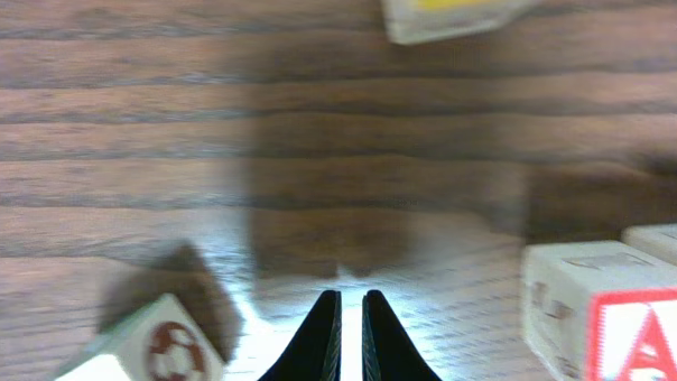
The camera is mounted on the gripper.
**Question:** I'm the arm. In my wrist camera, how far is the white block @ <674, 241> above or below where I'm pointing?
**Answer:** Up: 0.7 inches

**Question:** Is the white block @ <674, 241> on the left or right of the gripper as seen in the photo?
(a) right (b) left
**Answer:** (a)

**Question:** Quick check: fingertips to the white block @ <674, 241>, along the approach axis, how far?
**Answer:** 0.2 inches

